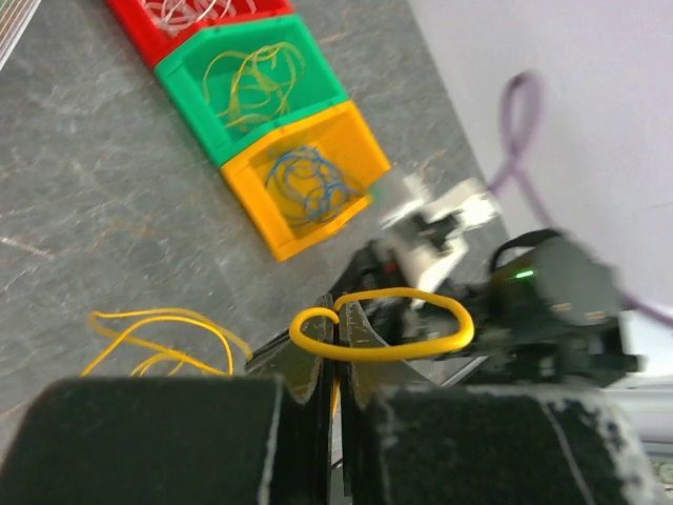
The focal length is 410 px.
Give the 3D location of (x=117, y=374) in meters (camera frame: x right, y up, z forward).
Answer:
(-0.195, -0.104, 0.352)

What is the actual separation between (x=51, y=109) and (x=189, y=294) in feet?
0.70

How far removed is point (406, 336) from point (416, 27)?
75.3cm

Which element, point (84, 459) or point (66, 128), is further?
point (66, 128)

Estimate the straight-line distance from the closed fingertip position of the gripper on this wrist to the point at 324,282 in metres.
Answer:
0.36

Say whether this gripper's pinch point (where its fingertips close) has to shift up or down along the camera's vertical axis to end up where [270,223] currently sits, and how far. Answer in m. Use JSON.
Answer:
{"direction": "up", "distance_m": 0.051}

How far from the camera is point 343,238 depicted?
543mm

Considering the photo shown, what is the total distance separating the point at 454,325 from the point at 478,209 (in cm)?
9.8

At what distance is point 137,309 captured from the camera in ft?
1.23

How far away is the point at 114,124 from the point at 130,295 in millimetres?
175

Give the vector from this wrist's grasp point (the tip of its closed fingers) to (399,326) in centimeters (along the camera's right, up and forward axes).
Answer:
(3.7, -2.6, 10.8)

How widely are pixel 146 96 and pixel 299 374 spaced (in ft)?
1.49

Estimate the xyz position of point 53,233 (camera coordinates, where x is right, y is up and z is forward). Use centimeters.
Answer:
(-25.2, 1.8, 35.4)

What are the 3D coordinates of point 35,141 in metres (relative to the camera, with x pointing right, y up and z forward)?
(-0.277, 0.101, 0.366)

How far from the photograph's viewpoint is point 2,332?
0.32 m

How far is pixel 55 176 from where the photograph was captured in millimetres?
368

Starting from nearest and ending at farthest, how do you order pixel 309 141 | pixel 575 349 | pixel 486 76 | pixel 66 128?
pixel 575 349 → pixel 66 128 → pixel 309 141 → pixel 486 76

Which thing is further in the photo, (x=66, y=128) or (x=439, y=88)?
(x=439, y=88)

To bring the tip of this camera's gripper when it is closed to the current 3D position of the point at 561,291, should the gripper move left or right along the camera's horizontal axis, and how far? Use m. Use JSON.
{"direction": "right", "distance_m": 0.128}

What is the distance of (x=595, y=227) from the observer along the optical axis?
71.0 centimetres

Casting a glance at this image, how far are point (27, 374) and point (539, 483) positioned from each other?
396mm

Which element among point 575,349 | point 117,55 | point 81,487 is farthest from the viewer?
point 117,55

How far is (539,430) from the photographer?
3.1 centimetres

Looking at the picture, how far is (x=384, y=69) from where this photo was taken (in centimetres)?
70.4

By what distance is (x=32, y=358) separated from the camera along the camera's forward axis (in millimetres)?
322

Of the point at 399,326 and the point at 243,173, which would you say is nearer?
the point at 399,326

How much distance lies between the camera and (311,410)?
0.06 metres
